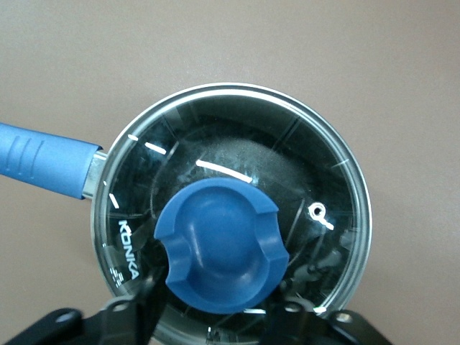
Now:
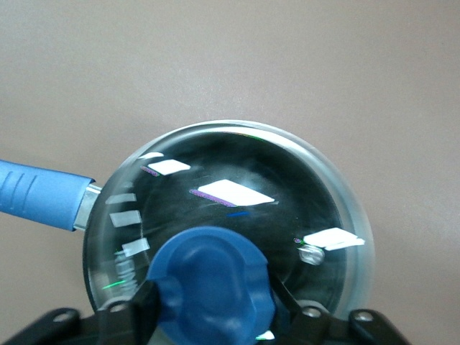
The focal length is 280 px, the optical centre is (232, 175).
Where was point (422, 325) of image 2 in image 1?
[443, 301]
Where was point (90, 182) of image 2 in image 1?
[97, 149]
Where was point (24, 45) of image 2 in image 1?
[28, 18]
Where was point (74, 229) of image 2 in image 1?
[83, 197]
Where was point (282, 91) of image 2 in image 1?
[293, 59]
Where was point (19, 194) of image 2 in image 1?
[27, 159]
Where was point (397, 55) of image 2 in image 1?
[417, 16]
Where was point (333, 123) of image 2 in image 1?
[347, 90]
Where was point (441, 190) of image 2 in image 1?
out of view
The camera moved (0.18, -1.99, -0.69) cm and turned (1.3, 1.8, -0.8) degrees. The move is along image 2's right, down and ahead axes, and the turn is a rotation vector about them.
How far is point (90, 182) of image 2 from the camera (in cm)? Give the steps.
Same point in image 1: (97, 149)
Lens distortion: small
Without the rotation = (97, 149) rotated by (-1.3, -1.8, 0.8) degrees = (87, 153)
Parallax in y = 153 - 182 = -29 px
Pixels from centre = 153 - 175 = -22 px
Depth = (focal length * move down - pixels from centre * move ahead) / parallax = (280 * (-1.99) - (-22) * (-0.69)) / (-29) = (-557.2 - 15.18) / (-29) = -572.38 / (-29) = 19.7 cm
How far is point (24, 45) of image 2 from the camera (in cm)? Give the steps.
Same point in image 1: (28, 18)
Lens distortion: small
Without the rotation = (28, 18) rotated by (-1.3, -1.8, 0.8) degrees = (19, 20)
Parallax in y = 20 - 45 = -25 px
Pixels from centre = 20 - 175 = -155 px
Depth = (focal length * move down - pixels from centre * move ahead) / parallax = (280 * (-1.99) - (-155) * (-0.69)) / (-25) = (-557.2 - 106.95) / (-25) = -664.15 / (-25) = 26.6 cm
